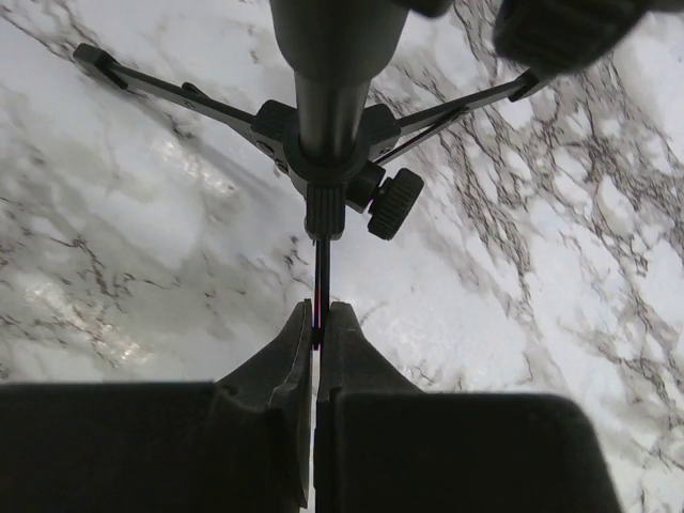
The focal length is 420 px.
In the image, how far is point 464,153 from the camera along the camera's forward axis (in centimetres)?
22.5

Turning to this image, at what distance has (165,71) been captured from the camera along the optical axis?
183 millimetres

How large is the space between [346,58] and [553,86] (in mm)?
213

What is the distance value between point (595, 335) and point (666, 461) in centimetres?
10.4

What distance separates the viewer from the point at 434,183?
0.221 metres

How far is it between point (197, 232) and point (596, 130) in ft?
0.776

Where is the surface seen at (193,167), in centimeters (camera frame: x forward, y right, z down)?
(18.8, -6.8, -4.2)

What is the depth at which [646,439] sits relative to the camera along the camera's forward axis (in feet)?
0.871

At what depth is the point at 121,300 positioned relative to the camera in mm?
181

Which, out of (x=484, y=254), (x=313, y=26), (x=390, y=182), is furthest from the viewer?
(x=484, y=254)

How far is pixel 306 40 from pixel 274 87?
0.436 feet

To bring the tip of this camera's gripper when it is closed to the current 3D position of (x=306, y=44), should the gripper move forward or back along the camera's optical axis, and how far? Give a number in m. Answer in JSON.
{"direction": "back", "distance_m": 0.074}

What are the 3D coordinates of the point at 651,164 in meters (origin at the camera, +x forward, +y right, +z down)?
(0.263, 0.195, -0.062)

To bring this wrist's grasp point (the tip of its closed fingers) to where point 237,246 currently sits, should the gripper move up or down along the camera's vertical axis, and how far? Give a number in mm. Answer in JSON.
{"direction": "up", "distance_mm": 26}

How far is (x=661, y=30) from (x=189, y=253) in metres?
0.314

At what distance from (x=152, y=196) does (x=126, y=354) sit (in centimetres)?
7.0

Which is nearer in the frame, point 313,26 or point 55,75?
point 313,26

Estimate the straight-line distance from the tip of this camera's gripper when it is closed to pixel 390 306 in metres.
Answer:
0.072

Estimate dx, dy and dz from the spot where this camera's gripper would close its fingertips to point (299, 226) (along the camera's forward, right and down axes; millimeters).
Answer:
(52, -15, -36)

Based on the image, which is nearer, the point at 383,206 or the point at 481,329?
the point at 383,206

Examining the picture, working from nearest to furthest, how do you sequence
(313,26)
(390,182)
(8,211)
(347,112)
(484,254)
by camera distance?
(313,26) < (347,112) < (390,182) < (8,211) < (484,254)

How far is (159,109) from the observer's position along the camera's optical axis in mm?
183

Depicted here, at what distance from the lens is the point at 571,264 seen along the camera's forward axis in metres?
0.247

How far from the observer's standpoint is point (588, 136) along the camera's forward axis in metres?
0.248

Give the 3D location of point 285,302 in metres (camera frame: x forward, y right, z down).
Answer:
(0.200, -0.028, 0.020)

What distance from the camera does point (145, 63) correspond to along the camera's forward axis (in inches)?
7.14

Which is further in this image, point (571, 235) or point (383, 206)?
point (571, 235)
